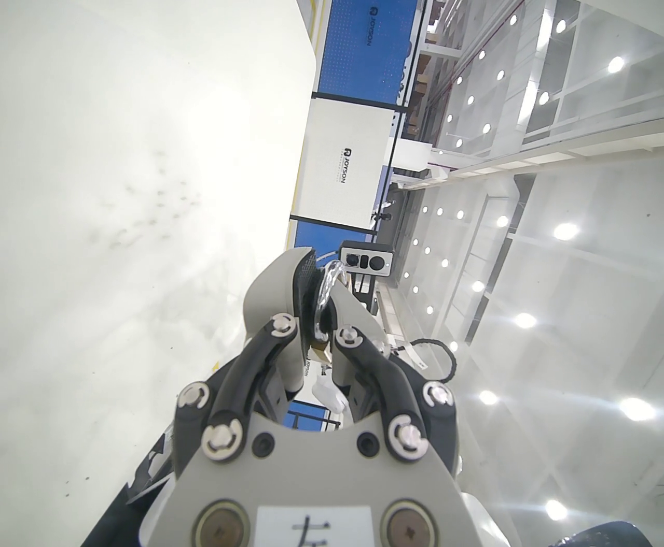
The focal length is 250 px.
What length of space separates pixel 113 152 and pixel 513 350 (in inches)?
260.25

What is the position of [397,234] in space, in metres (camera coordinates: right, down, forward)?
(2.647, -1.372, 8.820)

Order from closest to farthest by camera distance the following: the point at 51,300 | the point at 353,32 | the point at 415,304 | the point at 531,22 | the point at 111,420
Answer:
the point at 51,300
the point at 111,420
the point at 353,32
the point at 531,22
the point at 415,304

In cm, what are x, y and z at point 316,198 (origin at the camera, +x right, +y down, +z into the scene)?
(-7.6, -96.2, 316.9)

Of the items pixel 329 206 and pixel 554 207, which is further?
pixel 554 207

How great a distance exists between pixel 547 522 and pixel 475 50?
10158 mm

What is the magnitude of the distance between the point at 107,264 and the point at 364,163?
3.14 metres

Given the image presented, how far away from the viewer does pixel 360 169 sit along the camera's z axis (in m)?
2.96

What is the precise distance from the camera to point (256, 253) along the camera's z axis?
0.49 metres

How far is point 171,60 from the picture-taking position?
171 mm

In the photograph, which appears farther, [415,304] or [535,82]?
[415,304]

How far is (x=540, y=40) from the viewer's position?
12.903ft

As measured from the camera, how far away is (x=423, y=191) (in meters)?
8.13

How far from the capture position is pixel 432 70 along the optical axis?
7042mm

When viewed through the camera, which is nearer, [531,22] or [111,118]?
[111,118]

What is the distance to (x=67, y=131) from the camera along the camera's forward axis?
11.9 cm

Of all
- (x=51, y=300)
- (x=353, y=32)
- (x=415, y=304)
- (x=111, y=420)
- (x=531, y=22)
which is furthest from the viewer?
(x=415, y=304)

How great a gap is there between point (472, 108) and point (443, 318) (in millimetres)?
5423

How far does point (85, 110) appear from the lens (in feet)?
0.41

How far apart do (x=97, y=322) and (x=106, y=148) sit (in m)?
0.12

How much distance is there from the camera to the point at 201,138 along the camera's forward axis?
0.23 meters

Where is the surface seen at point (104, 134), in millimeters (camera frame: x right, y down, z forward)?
(-132, -84, 140)

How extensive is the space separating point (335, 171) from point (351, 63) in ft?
3.74
